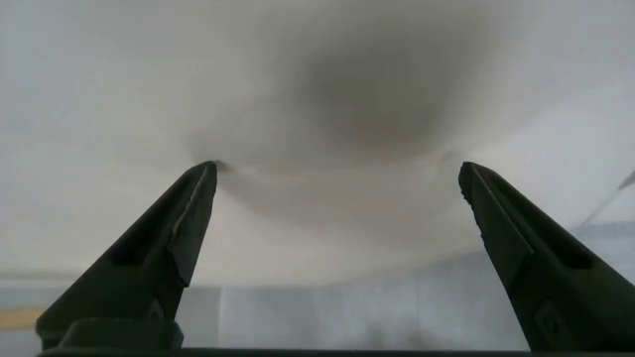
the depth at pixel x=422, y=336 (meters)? I'd say 0.585 m.
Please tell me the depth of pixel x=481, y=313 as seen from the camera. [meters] Estimated at 0.542 m.
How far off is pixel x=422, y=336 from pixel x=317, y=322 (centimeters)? Roughly 22.6 cm in a straight line.
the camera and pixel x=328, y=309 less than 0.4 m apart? No
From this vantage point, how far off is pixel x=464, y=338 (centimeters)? Looks like 55.0 cm.
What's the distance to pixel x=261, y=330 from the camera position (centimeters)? Depth: 79.2 cm.
